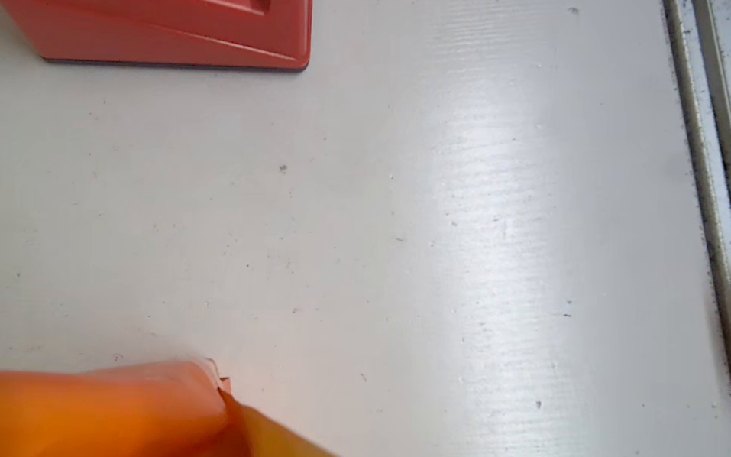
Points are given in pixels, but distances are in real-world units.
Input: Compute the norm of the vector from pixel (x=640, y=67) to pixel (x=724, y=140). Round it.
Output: roughly 0.06 meters
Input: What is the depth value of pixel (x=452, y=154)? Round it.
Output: roughly 0.30 meters
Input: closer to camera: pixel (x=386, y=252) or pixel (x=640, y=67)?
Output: pixel (x=386, y=252)
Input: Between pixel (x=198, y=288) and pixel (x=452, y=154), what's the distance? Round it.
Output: roughly 0.16 meters
